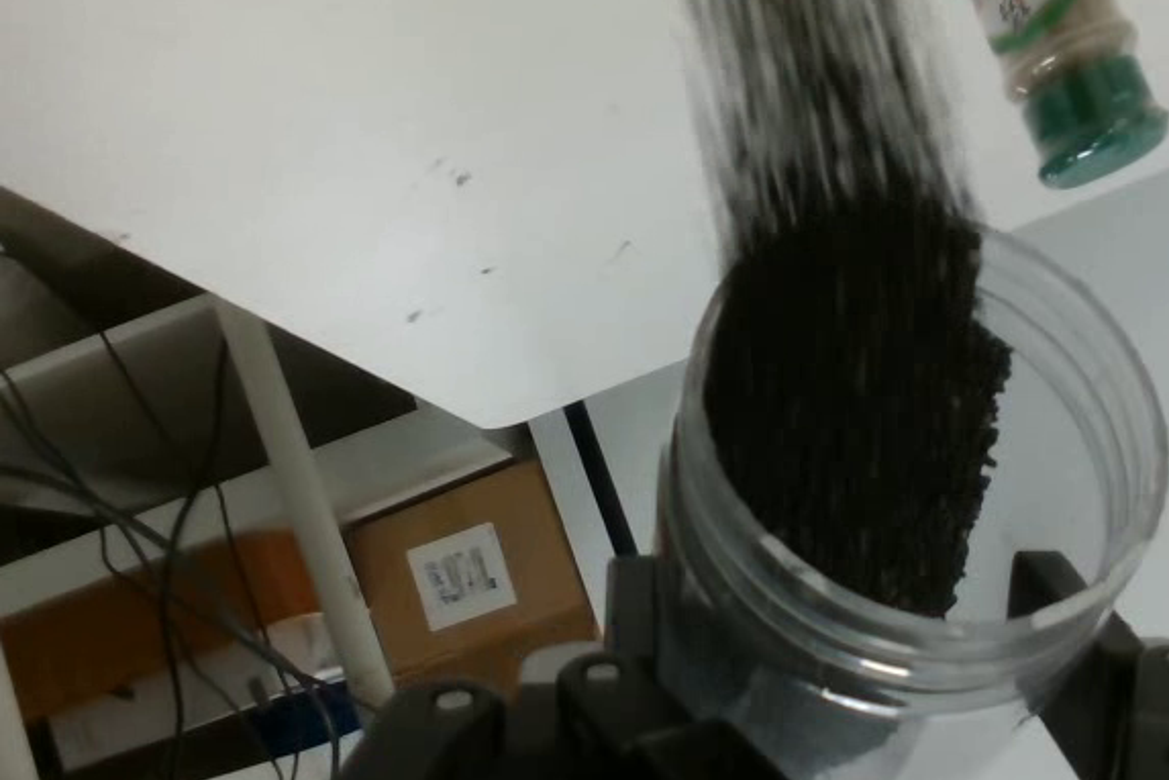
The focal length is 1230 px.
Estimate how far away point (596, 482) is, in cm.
97.2
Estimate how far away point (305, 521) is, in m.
1.148
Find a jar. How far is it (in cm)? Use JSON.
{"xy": [1063, 41], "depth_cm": 34.0}
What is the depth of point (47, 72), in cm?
31.2
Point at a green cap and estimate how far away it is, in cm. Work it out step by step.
Position in the image: (1094, 119)
Opposite edges: (1067, 71), (1116, 170)
Apparent size = sqrt((1116 - 1067)**2 + (170 - 71)**2) = 110 px
Actual size ~ 3.3 cm
Distance = focal length * actual size / apparent size = 1230 * 3.3 / 110 = 36.9 cm
